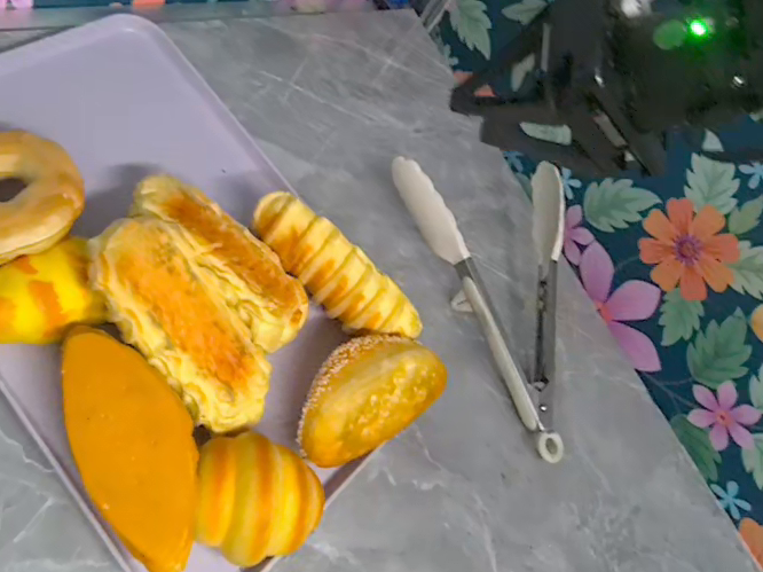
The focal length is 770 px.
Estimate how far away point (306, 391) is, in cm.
53.8
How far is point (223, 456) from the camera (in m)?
0.45
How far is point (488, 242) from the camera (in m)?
0.70
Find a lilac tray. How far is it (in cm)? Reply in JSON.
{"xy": [105, 88], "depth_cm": 60.9}
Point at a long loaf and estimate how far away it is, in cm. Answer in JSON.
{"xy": [320, 256], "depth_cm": 53.3}
